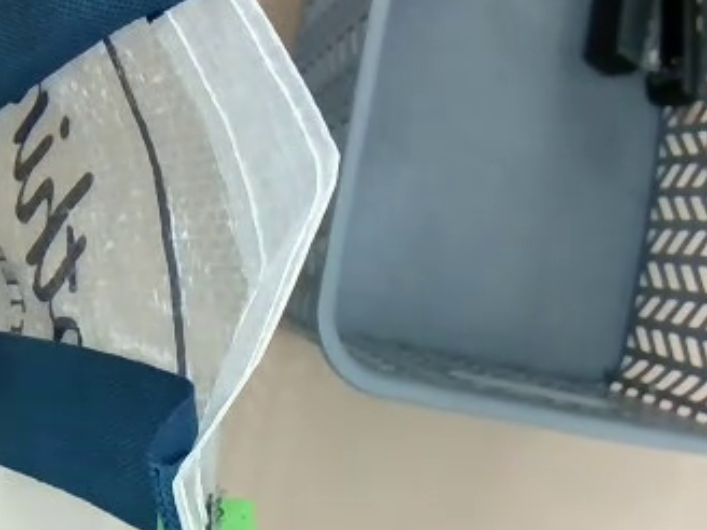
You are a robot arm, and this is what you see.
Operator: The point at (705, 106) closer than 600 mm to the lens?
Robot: Yes
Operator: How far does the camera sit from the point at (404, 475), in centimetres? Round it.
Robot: 37 cm
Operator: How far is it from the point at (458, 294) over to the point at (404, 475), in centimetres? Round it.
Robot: 9 cm
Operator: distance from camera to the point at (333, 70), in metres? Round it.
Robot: 0.28 m
